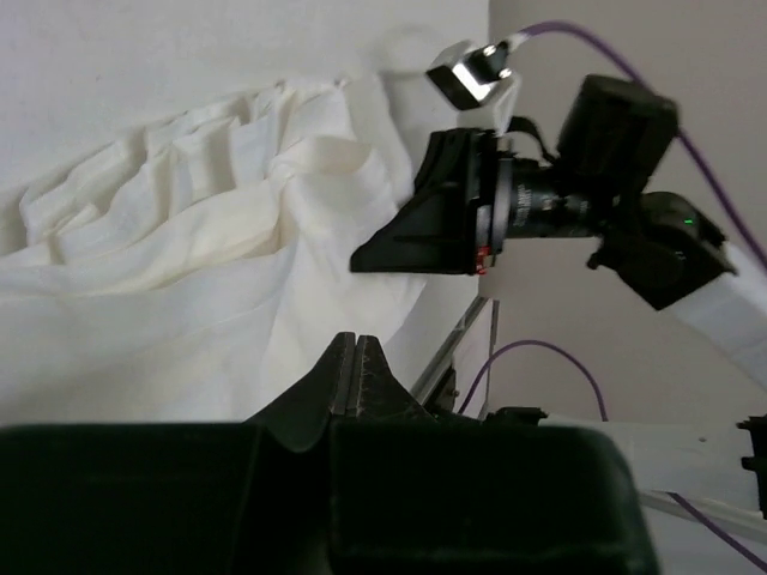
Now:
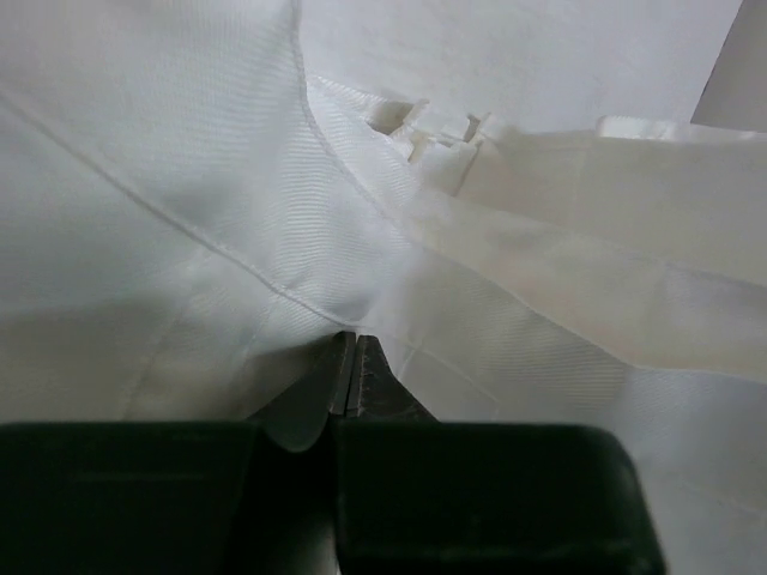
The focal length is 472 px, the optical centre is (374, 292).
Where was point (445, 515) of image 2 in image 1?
on the gripper
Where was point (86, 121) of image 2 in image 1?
out of view
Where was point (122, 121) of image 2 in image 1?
out of view
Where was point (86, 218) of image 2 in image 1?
out of view
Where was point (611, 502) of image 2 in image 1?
on the gripper
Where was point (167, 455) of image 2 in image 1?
on the gripper
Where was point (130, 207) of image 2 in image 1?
out of view
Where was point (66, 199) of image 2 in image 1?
out of view
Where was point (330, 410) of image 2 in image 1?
on the gripper
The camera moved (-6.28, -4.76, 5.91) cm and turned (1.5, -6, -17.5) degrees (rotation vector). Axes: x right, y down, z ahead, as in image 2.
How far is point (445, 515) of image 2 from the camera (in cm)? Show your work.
Match in image 1: it moves with the camera, so can't triangulate
Depth ≈ 3.0 cm
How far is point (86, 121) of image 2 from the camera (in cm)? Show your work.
Match in image 1: out of view, so can't triangulate
Depth ≈ 7.3 cm
